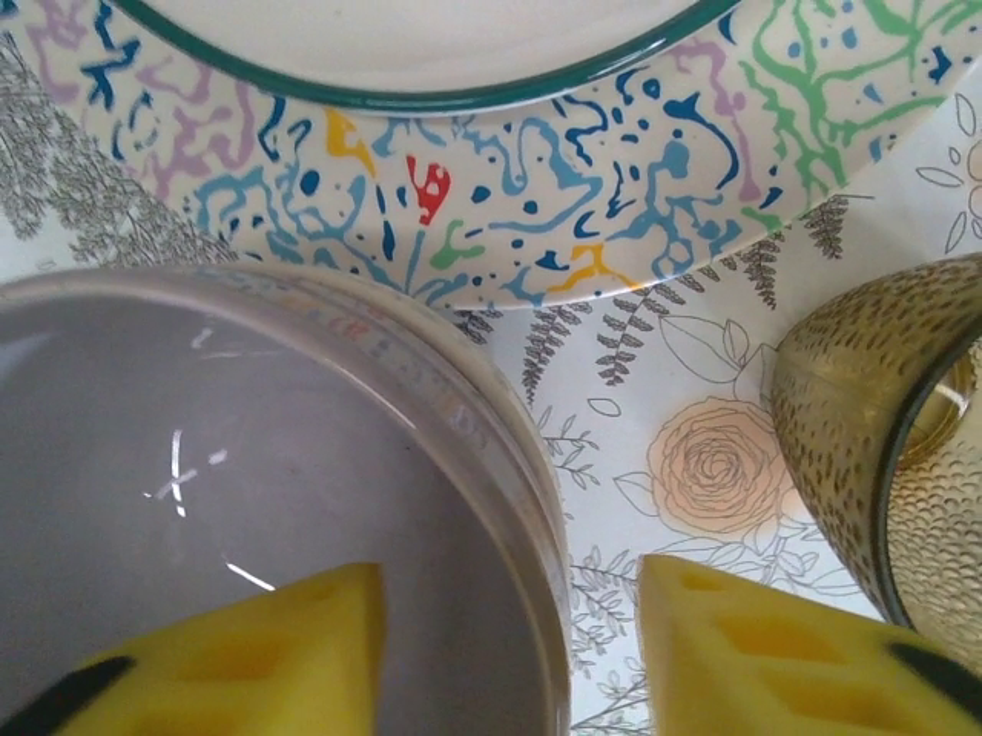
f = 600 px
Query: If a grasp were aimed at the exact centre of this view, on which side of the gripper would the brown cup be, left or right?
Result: right
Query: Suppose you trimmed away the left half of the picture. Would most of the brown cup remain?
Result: yes
